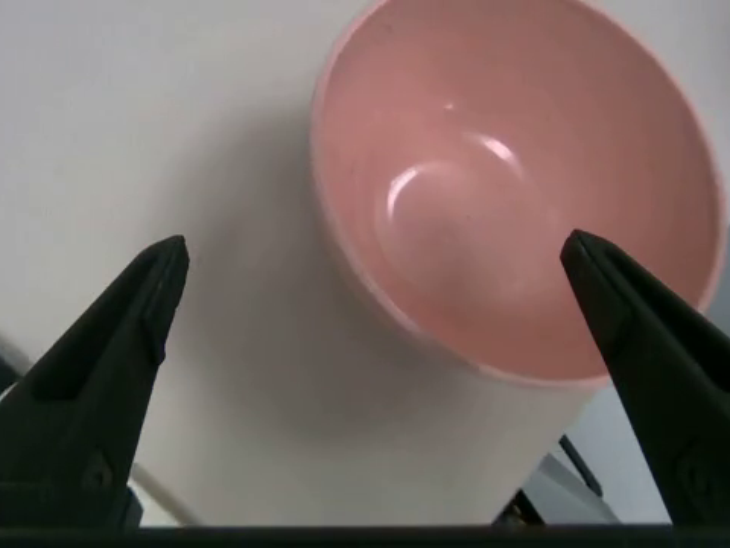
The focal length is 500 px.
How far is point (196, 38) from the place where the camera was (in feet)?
0.791

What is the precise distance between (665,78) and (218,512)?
0.762 ft

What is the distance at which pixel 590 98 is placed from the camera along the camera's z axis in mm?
205

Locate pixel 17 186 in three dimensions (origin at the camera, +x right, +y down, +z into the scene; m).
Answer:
(-0.146, -0.037, 0.203)

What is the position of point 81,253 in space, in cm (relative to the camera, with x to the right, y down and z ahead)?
(-11.8, -0.9, 20.2)

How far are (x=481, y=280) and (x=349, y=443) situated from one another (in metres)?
0.092

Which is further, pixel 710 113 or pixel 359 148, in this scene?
pixel 710 113

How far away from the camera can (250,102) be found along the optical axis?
23.8 cm

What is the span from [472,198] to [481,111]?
0.039 meters

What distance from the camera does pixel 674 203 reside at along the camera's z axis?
0.628 ft

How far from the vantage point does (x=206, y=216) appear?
21.8 centimetres

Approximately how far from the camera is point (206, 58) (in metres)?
0.239

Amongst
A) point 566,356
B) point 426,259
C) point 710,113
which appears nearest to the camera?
point 566,356

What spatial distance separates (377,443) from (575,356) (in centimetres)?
8.7

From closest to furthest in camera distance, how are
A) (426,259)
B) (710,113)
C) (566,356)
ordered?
(566,356) → (426,259) → (710,113)

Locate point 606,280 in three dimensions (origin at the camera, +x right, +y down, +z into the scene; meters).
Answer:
(0.054, 0.002, 0.114)

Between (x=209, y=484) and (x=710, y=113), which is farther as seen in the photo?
(x=710, y=113)

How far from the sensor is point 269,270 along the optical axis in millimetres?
219

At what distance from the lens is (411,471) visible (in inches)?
8.25

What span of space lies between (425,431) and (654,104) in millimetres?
157

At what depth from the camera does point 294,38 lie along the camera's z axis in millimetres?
254

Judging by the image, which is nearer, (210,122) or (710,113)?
(210,122)

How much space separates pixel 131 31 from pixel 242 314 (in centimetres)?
14.8
